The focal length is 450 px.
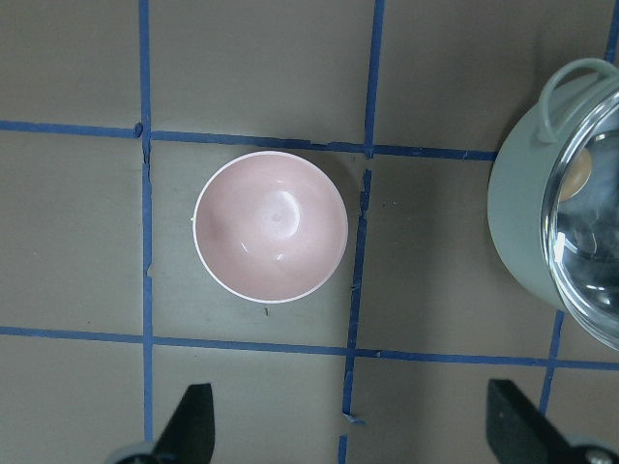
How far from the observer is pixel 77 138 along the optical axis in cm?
48.0

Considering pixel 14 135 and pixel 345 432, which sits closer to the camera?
pixel 14 135

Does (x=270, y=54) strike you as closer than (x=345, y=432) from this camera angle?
Yes

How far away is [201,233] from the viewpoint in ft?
1.45

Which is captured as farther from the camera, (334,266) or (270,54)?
(270,54)

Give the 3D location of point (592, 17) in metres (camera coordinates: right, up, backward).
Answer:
(0.286, 0.221, -0.455)

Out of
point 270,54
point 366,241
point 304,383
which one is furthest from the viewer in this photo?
point 304,383

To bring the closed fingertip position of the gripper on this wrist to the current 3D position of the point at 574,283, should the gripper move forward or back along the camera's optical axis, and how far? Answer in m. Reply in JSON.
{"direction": "forward", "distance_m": 0.215}

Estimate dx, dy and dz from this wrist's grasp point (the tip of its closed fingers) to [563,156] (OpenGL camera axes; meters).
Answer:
(0.186, 0.119, -0.194)

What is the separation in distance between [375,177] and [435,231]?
3.59 inches

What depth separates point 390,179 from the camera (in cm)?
48.9

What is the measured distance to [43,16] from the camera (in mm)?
455

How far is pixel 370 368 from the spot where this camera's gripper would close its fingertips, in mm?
392

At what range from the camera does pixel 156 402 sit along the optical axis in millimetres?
544

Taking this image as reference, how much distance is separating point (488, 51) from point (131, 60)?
1.213ft

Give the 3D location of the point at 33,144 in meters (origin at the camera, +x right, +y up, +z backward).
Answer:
(-0.300, 0.096, -0.481)

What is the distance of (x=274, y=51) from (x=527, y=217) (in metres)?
0.29

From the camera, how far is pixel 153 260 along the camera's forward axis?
50.7 cm

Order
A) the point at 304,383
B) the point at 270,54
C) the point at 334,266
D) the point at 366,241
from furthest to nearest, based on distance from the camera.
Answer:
the point at 304,383, the point at 366,241, the point at 270,54, the point at 334,266

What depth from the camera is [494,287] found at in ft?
1.68

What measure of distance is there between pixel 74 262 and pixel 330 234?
293 millimetres

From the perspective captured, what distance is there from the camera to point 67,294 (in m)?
0.52

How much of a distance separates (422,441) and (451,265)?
0.742 feet

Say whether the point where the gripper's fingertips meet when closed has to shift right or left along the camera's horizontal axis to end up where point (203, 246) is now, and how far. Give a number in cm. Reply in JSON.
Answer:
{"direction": "left", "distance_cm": 11.9}

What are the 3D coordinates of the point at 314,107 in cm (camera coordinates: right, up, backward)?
(0.3, 13.3, -47.4)

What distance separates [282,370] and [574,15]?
0.50 metres

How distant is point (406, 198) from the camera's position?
493 millimetres
